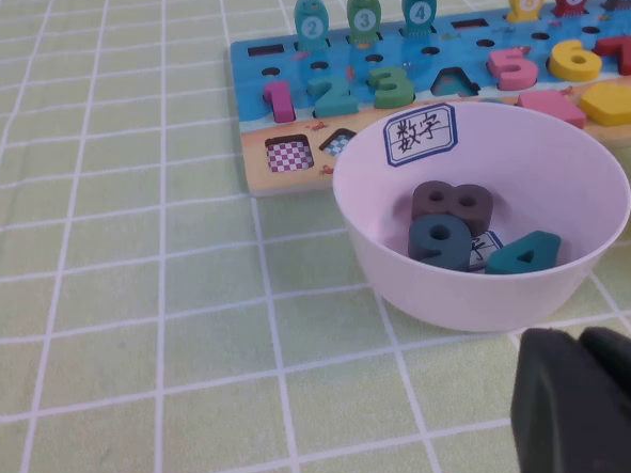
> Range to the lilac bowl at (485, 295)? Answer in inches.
9.5 inches
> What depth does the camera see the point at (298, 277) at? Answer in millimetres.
308 millimetres
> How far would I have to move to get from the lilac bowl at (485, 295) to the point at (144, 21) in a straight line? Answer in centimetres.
42.1 centimetres
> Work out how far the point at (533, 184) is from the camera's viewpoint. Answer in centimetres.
31.6 centimetres
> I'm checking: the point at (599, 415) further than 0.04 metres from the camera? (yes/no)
yes
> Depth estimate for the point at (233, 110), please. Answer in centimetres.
43.1 centimetres
